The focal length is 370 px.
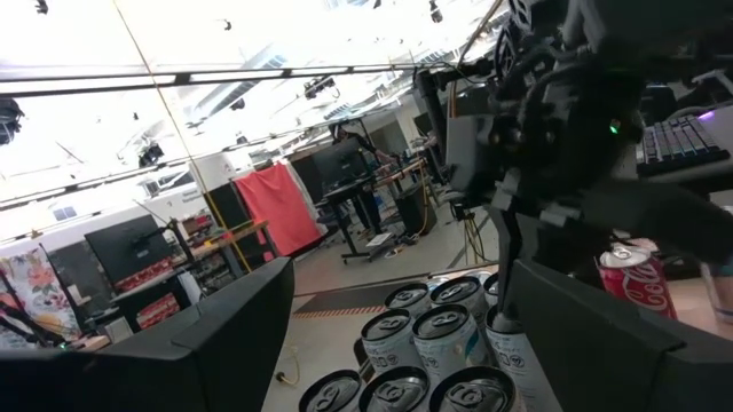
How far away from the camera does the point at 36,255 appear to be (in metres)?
3.459

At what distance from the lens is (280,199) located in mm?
5356

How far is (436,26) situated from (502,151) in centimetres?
542.6

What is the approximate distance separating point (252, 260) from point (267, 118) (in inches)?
77.07

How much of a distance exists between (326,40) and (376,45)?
784 mm

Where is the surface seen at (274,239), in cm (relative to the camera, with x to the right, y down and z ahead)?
(-132.9, 42.5, 517.2)

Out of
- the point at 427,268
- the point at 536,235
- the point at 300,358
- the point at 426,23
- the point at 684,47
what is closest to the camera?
the point at 684,47

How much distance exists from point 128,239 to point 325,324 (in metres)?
1.754

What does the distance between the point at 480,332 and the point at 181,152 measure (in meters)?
5.116

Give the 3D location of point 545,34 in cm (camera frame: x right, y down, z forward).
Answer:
(11.7, -11.6, 24.4)

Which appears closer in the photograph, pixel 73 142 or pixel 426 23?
pixel 73 142

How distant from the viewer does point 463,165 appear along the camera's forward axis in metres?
0.234

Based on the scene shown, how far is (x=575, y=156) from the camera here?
0.222 metres

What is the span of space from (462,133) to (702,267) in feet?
1.423

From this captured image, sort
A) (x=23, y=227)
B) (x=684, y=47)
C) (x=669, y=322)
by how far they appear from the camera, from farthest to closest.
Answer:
(x=23, y=227), (x=684, y=47), (x=669, y=322)

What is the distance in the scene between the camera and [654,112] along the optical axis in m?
1.525

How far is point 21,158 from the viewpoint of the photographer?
374.3 centimetres

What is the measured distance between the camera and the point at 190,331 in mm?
63

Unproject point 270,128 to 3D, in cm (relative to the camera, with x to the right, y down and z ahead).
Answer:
(-137.9, -112.4, 517.4)

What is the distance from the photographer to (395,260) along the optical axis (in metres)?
4.111

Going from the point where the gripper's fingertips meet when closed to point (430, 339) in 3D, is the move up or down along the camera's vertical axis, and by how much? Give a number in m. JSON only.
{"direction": "down", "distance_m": 0.090}

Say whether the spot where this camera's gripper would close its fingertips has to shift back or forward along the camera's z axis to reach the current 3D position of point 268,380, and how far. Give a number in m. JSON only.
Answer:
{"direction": "back", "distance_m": 0.021}

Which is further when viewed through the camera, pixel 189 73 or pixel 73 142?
pixel 73 142

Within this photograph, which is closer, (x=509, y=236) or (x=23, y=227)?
(x=509, y=236)

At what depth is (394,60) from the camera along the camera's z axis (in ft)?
16.602

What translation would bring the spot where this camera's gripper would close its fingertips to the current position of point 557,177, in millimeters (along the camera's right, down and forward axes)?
(105, -38, 117)

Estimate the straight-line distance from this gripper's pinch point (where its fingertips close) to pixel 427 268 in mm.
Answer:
3478
